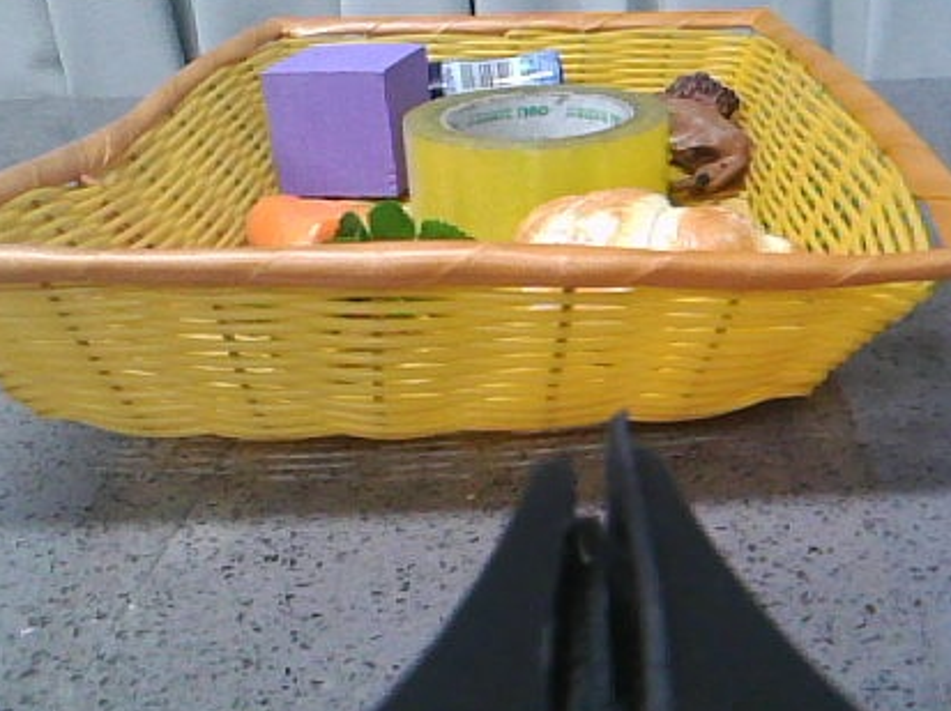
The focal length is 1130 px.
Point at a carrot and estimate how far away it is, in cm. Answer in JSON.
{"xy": [279, 219], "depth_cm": 41.3}
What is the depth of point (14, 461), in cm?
33.8
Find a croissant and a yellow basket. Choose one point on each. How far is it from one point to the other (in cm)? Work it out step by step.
Croissant: pixel (618, 215), depth: about 33.0 cm
Yellow basket: pixel (90, 272), depth: about 26.4 cm
Offset across the image: about 12.5 cm
Depth offset = 33.0 - 26.4 = 6.6 cm
Straight-line distance = sqrt(offset across the image^2 + depth offset^2) = sqrt(12.5^2 + 6.6^2) = 14.1 cm
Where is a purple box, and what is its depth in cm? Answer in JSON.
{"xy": [337, 97], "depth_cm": 50.8}
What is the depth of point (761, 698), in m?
0.072
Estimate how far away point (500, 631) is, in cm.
8.1
